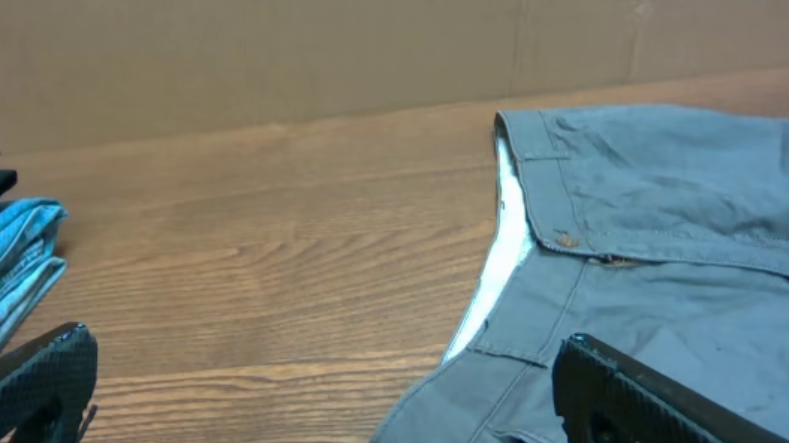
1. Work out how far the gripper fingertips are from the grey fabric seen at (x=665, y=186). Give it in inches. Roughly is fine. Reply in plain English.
From the end effector fingertips to the grey fabric it is 16 inches.
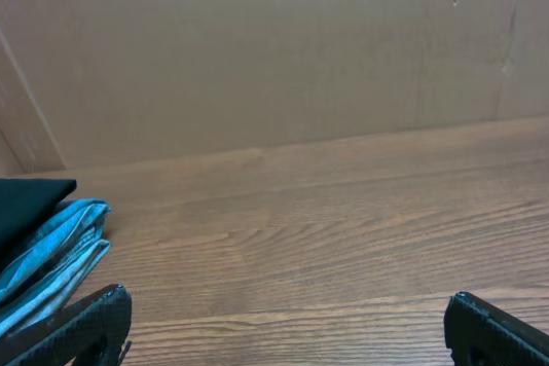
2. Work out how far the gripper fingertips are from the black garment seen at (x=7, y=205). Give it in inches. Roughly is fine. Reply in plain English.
From the end effector fingertips to the black garment it is 14 inches.
